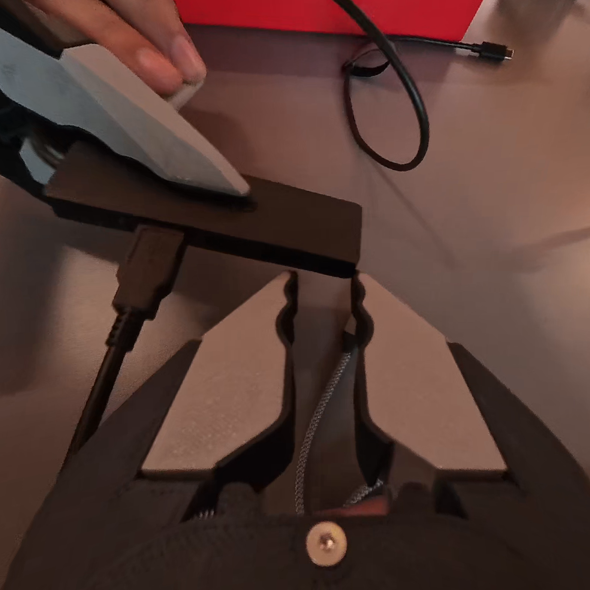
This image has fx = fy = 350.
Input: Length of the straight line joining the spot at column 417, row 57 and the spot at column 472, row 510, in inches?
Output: Close to 13.7 in.
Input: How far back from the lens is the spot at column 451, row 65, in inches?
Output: It's 11.5 in away.
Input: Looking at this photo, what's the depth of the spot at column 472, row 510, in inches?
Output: Its depth is about 2.1 in.
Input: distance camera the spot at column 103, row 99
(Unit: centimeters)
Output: The depth is 11.7 cm.
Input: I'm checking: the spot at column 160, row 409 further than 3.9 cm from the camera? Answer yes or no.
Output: Yes.
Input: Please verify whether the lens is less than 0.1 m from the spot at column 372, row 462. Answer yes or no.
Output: Yes.
